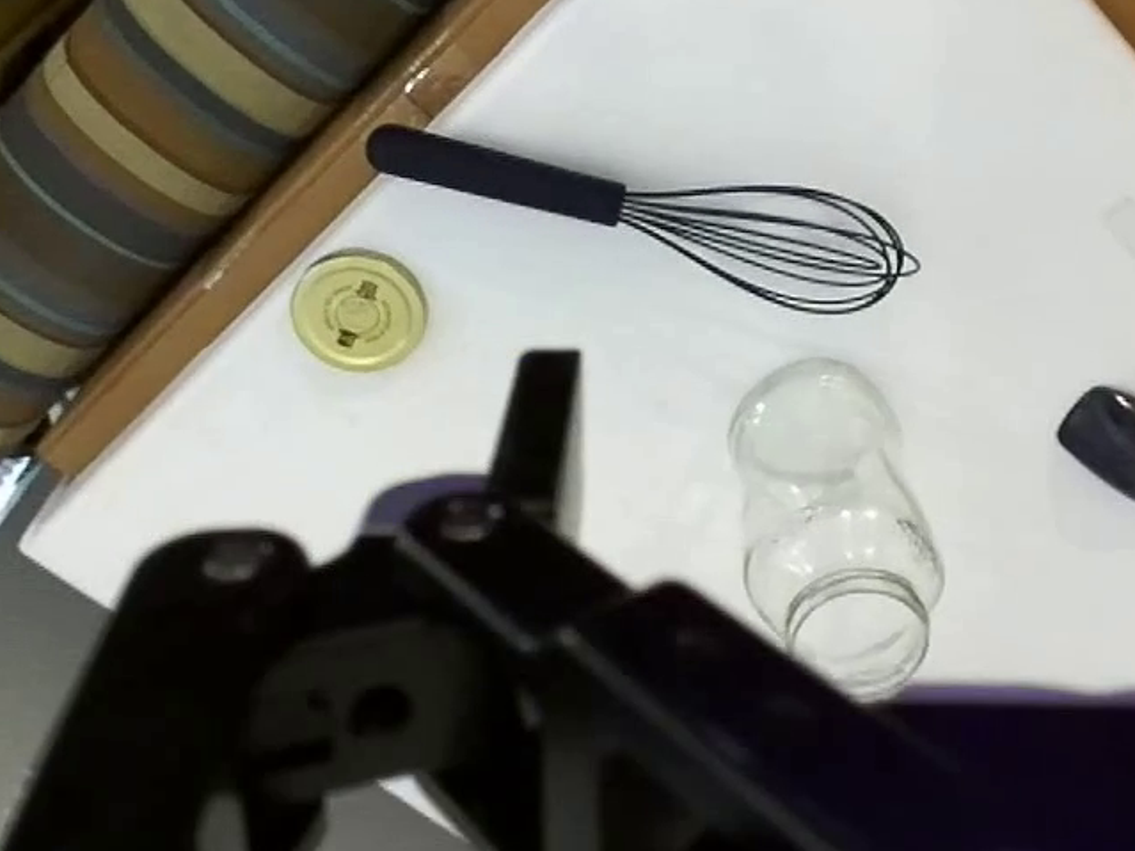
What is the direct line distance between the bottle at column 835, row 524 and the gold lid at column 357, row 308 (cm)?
roughly 26.7 centimetres

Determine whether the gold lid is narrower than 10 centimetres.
yes

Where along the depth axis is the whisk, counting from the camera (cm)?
roughly 61.7 centimetres

